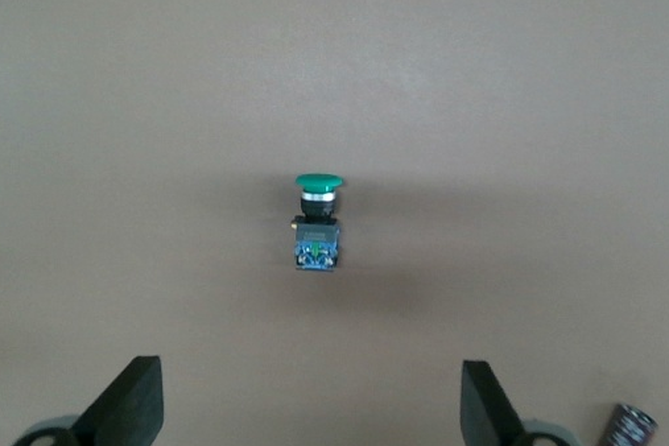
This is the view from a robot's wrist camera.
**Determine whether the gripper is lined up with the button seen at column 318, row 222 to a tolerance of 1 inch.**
Yep

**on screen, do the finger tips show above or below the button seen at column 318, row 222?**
Below

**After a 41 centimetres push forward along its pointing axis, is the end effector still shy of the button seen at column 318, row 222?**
Nope

